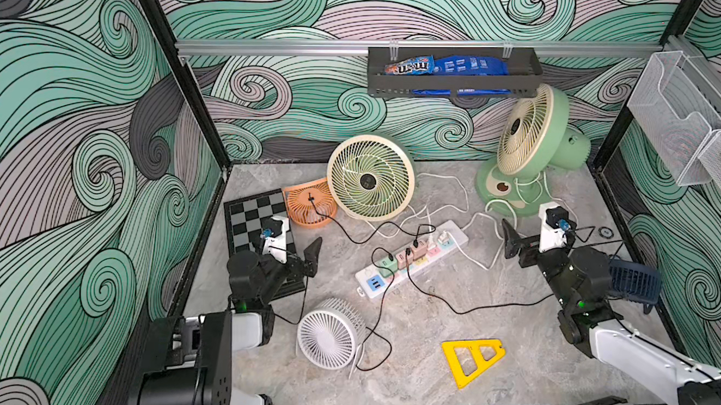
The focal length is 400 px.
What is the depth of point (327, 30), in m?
0.958
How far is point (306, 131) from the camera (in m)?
1.223
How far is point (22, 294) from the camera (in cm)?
59.8
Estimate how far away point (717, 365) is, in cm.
83.2
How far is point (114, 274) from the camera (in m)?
0.796
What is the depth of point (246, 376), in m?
0.832
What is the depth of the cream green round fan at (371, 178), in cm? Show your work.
Edges: (371, 134), (371, 221)
Real span ≈ 23.0 cm
Span in the image = 221 − 134 = 87 px
Depth = focal length × real span ÷ span in the image = 400 × 23.0 ÷ 87 = 105.7 cm
